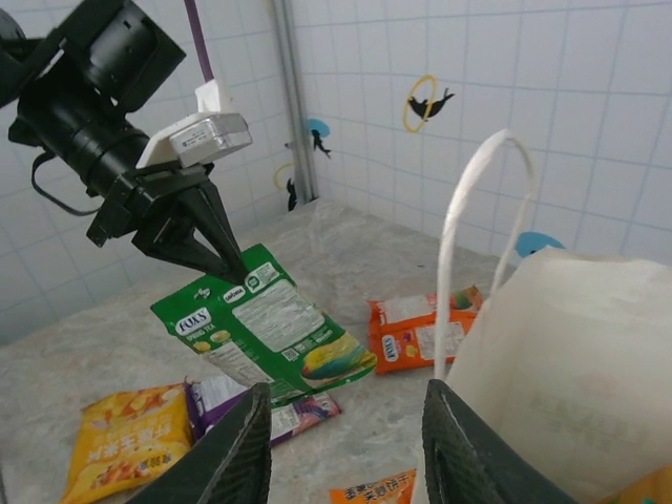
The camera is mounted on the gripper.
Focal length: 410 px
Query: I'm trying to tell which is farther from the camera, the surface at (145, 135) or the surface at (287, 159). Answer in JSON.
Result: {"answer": "surface at (287, 159)"}
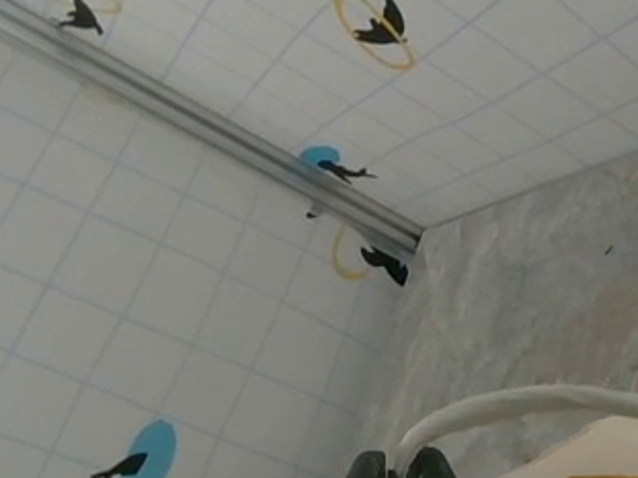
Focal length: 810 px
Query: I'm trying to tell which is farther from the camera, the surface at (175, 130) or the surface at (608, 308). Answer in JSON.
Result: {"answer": "surface at (175, 130)"}
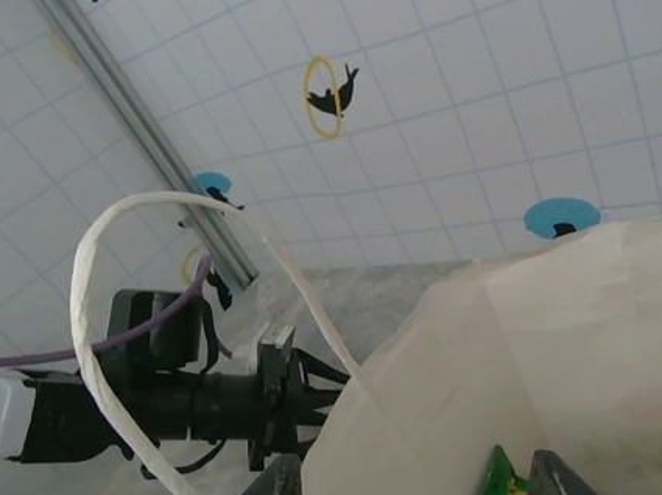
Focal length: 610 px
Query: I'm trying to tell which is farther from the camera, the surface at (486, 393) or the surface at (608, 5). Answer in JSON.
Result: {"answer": "surface at (608, 5)"}
